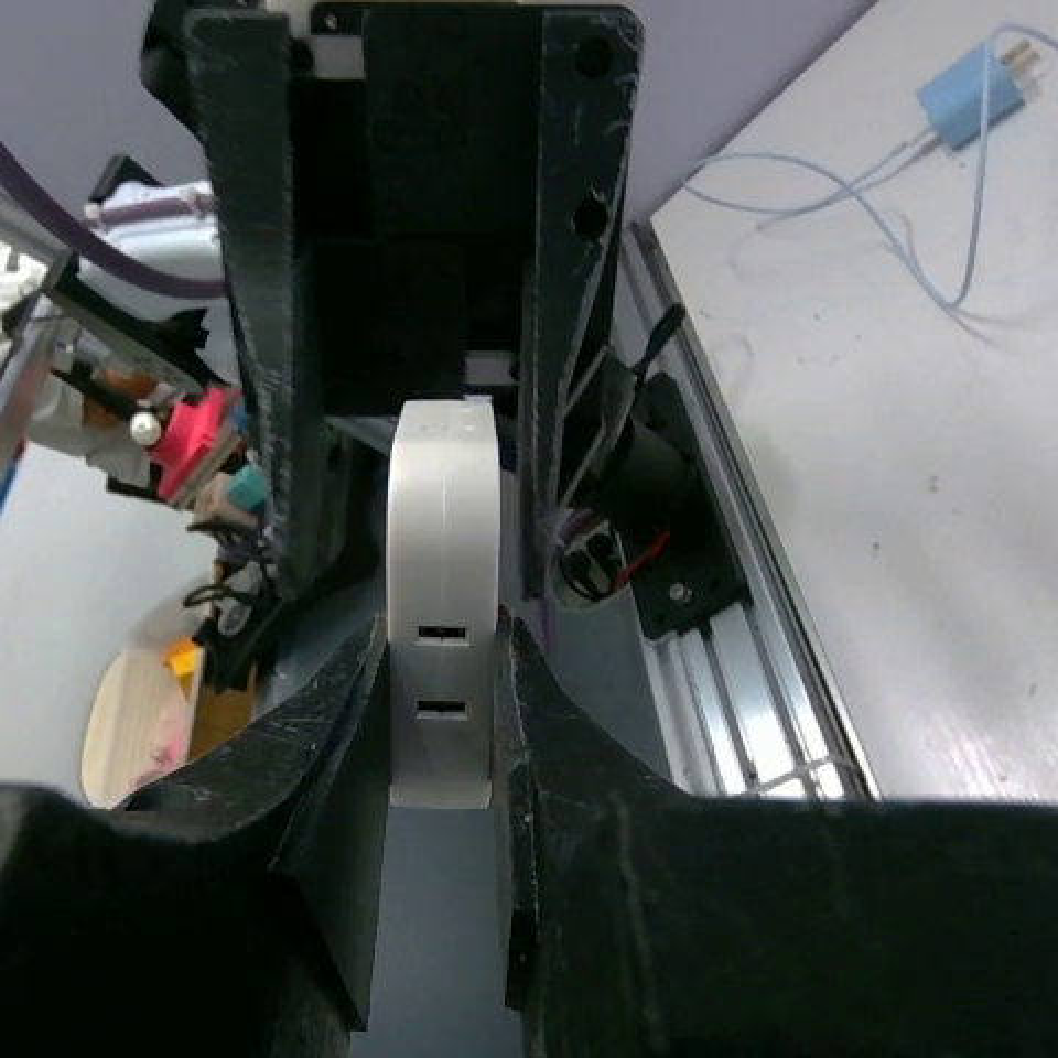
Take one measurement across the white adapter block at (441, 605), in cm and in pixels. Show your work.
Real size ≈ 1.6 cm
Opposite edges: (386, 605), (497, 605)
Apparent size = 497 − 386 = 111 px
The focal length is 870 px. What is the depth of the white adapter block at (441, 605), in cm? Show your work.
Depth = focal length × real size / apparent size = 870 × 1.6 / 111 = 12.5 cm
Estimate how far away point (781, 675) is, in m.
0.451
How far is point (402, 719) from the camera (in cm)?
9.6
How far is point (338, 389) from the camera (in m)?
0.224
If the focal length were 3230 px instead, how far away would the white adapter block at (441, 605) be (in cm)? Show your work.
Depth = focal length × real size / apparent size = 3230 × 1.6 / 111 = 46.6 cm
